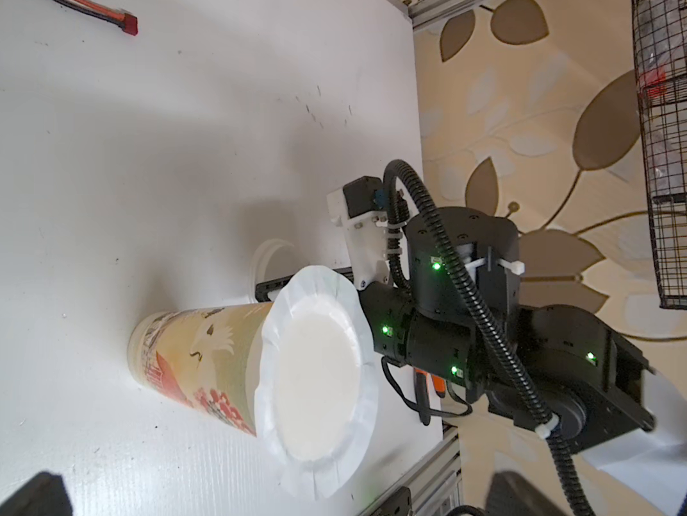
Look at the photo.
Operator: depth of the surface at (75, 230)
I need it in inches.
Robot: 11.2 inches.
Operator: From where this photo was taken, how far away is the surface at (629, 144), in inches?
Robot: 27.2 inches.
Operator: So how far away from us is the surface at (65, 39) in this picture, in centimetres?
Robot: 28.4 centimetres.
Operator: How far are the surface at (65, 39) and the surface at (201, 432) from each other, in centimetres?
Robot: 31.6 centimetres.
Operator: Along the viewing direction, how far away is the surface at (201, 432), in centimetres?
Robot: 36.9 centimetres.
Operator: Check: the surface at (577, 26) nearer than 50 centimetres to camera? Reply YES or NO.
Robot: NO.
